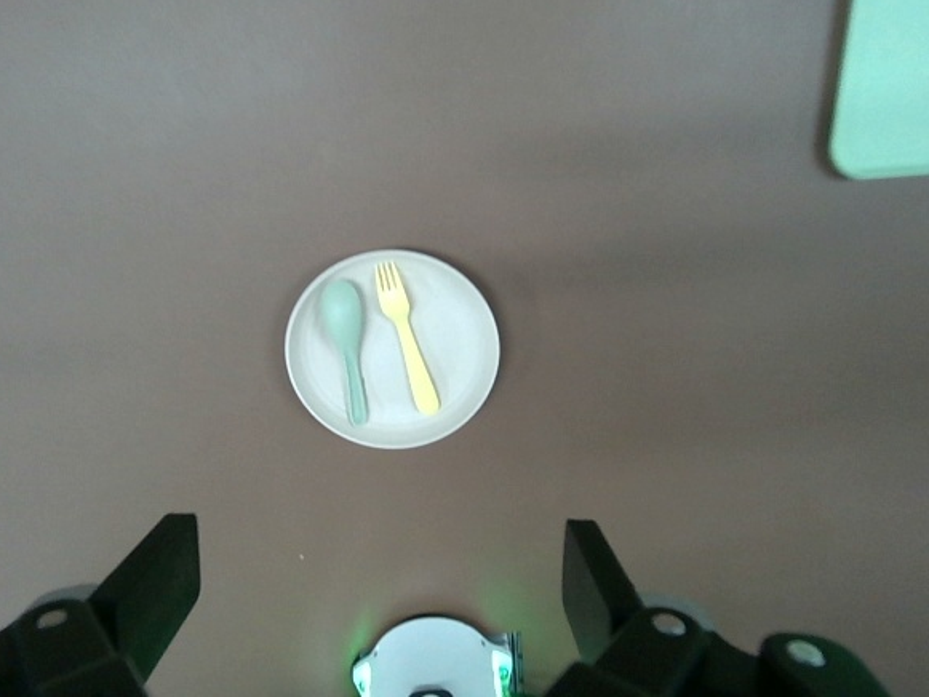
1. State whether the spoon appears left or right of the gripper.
left
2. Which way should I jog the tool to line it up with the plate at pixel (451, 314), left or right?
right
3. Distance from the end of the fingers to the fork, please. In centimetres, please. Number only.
41
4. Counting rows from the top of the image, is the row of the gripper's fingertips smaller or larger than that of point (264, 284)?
larger
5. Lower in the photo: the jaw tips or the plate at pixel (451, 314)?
the jaw tips
